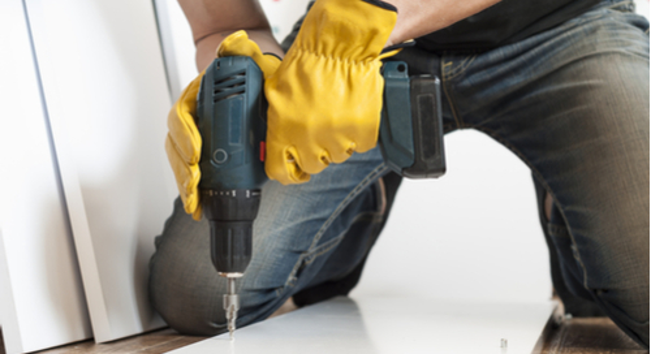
Check the length of the drill bit. 5.6 cm
Before the grasp: does the cordless drill fit within a 48 cm grip aperture? (yes/no) Yes
Can you tell how far the drill bit is from the camera? 68.4 cm
